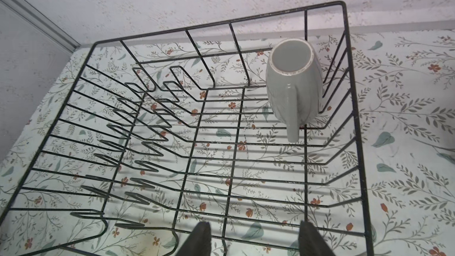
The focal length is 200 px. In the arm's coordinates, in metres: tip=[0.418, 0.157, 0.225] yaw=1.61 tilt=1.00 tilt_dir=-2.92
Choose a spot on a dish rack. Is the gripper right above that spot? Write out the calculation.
Dish rack: pixel (168, 135)
Spot straight below the gripper: (297, 239)
Error right in the image ≈ -0.236 m
Error up in the image ≈ 0.166 m
Image right, in the arm's axes = (cos(yaw), sin(yaw)) = (cos(1.61), sin(1.61)) = (-0.039, 0.999)
Image up, in the arm's axes = (-sin(yaw), cos(yaw)) = (-0.999, -0.039)
Move = error right · image right + error up · image up = -0.236 · (-0.039, 0.999) + 0.166 · (-0.999, -0.039) = (-0.157, -0.242) m
Target = tip + move = (0.418, 0.157) + (-0.157, -0.242) = (0.261, -0.085) m
Length of the move = √((-0.157)² + (-0.242)²) = 0.288 m
Lined up (within 0.02 m)? 0.288 ≥ 0.02, so no
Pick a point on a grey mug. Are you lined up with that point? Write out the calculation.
Grey mug: pixel (293, 80)
Spot straight below the gripper: (297, 239)
Error right in the image ≈ 0.022 m
Error up in the image ≈ 0.147 m
Image right, in the arm's axes = (cos(yaw), sin(yaw)) = (cos(1.61), sin(1.61)) = (-0.039, 0.999)
Image up, in the arm's axes = (-sin(yaw), cos(yaw)) = (-0.999, -0.039)
Move = error right · image right + error up · image up = 0.022 · (-0.039, 0.999) + 0.147 · (-0.999, -0.039) = (-0.148, 0.016) m
Target = tip + move = (0.418, 0.157) + (-0.148, 0.016) = (0.270, 0.173) m
Length of the move = √((-0.148)² + 0.016²) = 0.149 m
Lined up (within 0.02 m)? 0.149 ≥ 0.02, so no
